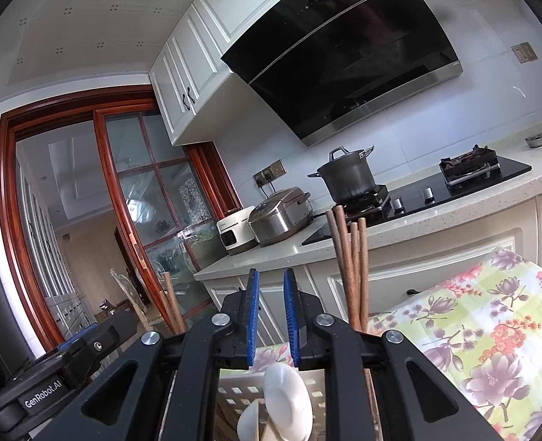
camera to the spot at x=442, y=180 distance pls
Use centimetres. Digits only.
63.9
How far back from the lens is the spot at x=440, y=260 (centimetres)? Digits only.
45.9
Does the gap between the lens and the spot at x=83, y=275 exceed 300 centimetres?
Yes
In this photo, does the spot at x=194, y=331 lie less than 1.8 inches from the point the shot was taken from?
No
